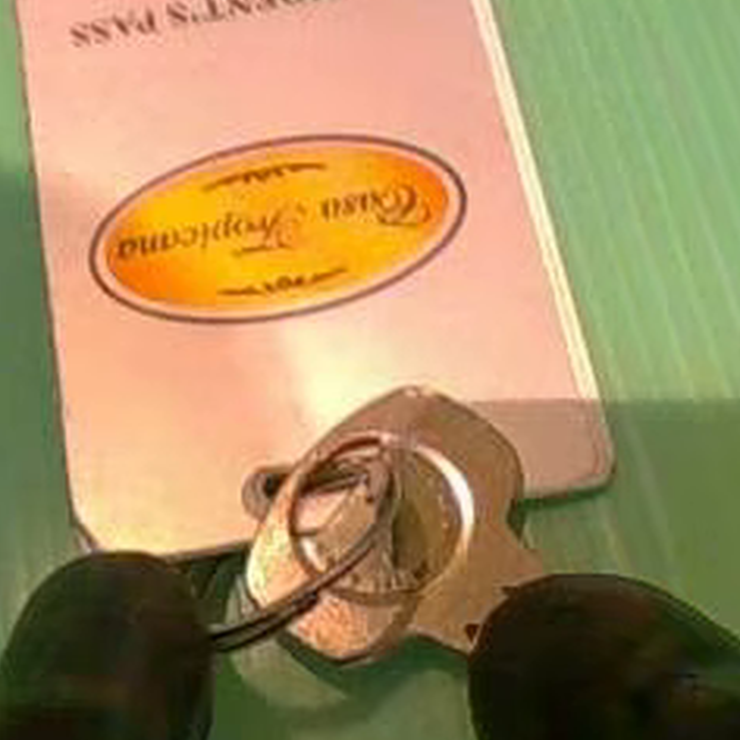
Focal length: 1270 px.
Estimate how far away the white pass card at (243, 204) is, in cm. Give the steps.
Real size ~ 4.9 cm
Edge pixels: (46, 237), (528, 157)
Apparent size = sqrt((528 - 46)**2 + (237 - 157)**2) = 489 px
Distance from the camera = focal length * real size / apparent size = 1270 * 4.9 / 489 = 12.7 cm
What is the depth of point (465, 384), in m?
0.116
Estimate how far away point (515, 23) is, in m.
0.132
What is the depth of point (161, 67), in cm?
13.3
